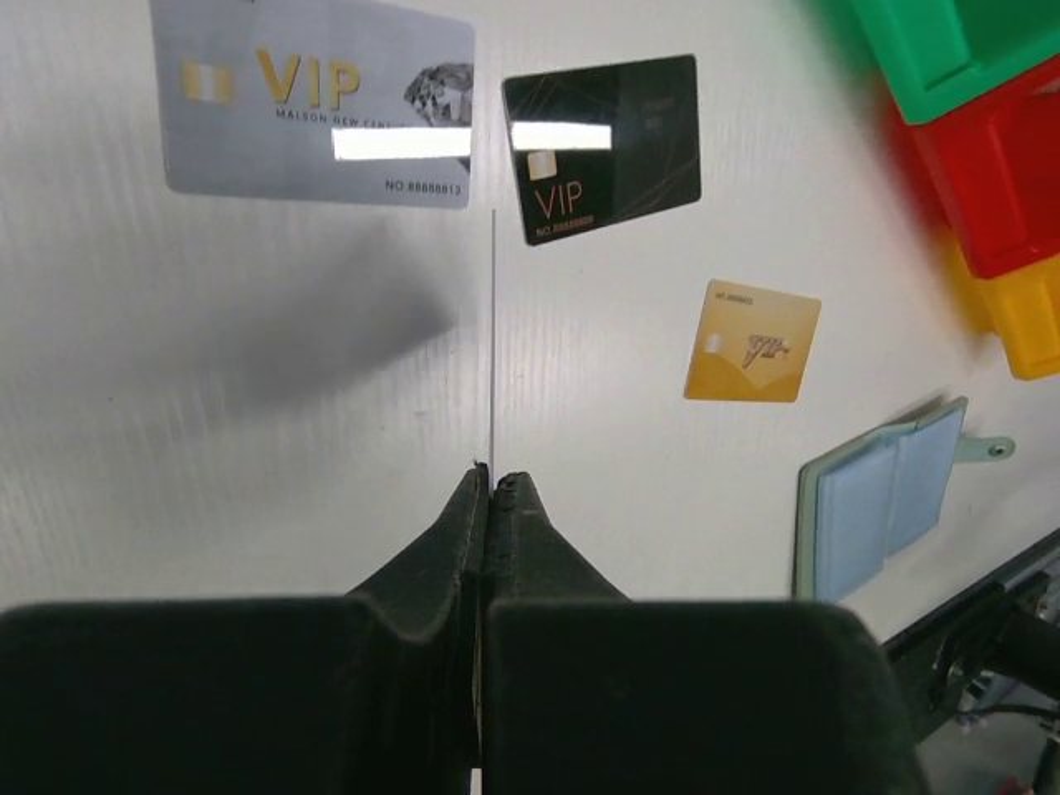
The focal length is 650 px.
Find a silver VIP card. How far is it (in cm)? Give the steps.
Position in the image: (310, 100)
Endpoints: (160, 92), (471, 107)
Apparent size = √((471 − 160)² + (107 − 92)²) = 311 px
Actual size ≈ 8.5 cm
Depth = focal length × actual size / apparent size = 650 × 8.5 / 311 = 17.8 cm
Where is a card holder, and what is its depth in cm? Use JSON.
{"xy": [870, 496], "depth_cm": 39.0}
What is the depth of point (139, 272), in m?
0.17
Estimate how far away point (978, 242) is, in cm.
33.4
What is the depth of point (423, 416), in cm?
22.2
